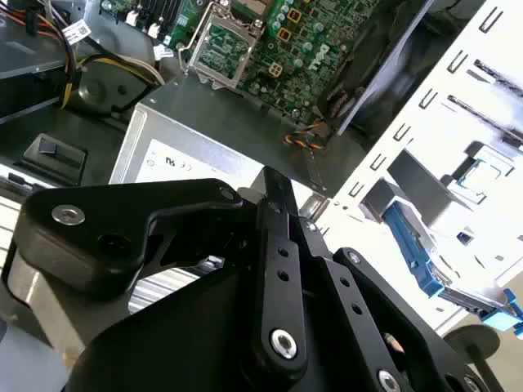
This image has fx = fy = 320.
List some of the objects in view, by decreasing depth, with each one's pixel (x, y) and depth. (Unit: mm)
1. black and yellow cable: [100, 58], 316 mm
2. green motherboard: [301, 46], 311 mm
3. orange and black wire: [304, 138], 299 mm
4. blue plastic drive bracket: [417, 259], 295 mm
5. orange and black wire: [45, 28], 288 mm
6. black and yellow cable: [70, 67], 281 mm

